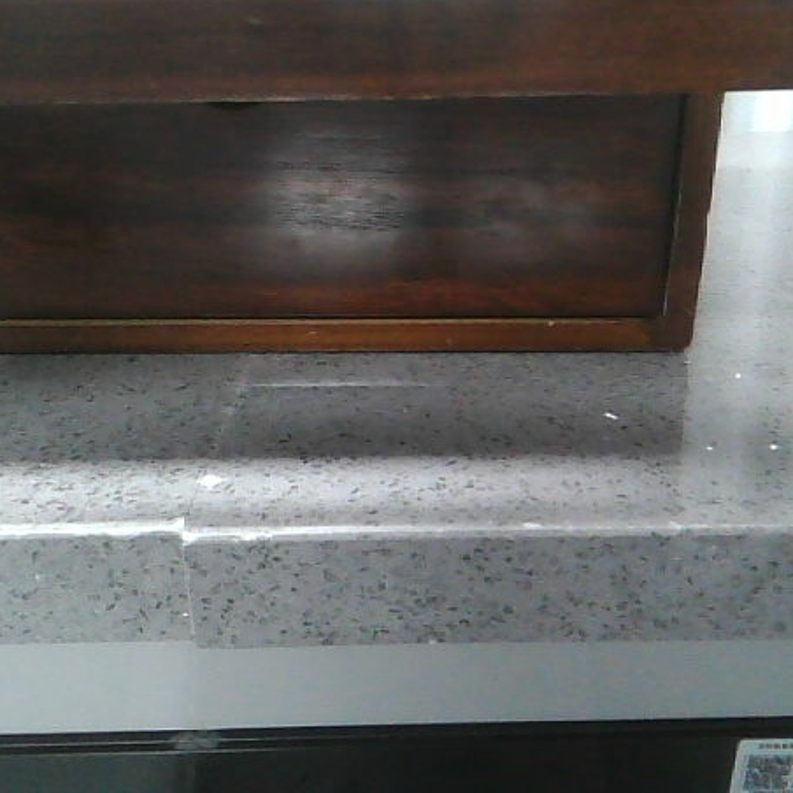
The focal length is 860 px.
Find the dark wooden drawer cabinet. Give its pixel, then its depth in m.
(30, 183), 0.322 m
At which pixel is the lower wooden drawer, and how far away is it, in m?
(430, 209), 0.327 m
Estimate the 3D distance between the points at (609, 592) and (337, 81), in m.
0.156
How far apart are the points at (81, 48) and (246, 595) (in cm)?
14.8
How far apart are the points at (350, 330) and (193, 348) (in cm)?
6.2
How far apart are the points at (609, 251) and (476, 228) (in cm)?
5.2
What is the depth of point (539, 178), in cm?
32.1
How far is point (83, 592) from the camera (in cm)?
24.7
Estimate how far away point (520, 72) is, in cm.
20.8
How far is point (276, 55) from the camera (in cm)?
20.5
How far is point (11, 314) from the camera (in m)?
0.341
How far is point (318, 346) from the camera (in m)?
0.345
